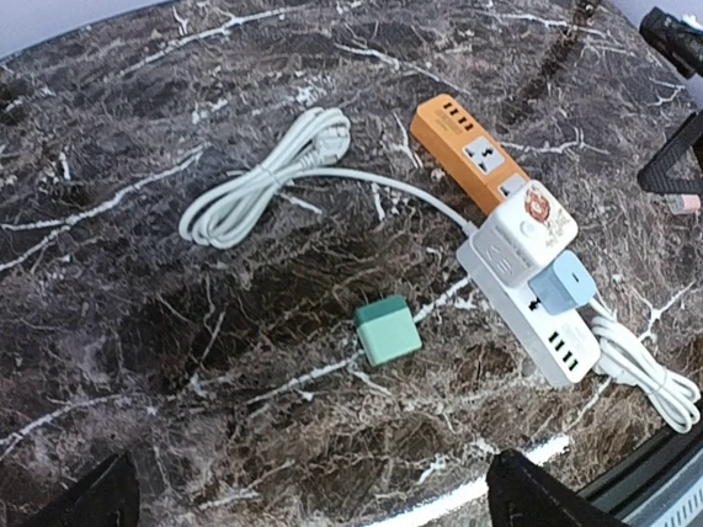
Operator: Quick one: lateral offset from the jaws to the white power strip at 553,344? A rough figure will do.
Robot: 20 cm to the right
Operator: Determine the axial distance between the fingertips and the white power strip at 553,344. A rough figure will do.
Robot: About 19 cm
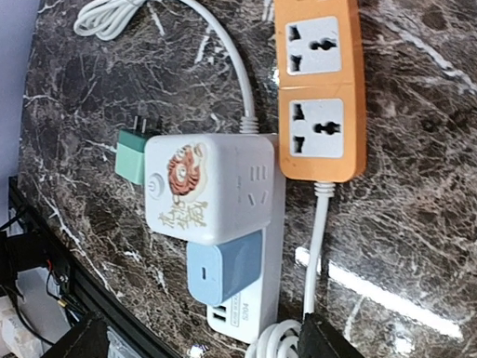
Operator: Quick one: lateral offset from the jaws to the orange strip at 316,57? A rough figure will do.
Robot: 7 cm to the right
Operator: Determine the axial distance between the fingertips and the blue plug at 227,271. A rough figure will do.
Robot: About 7 cm
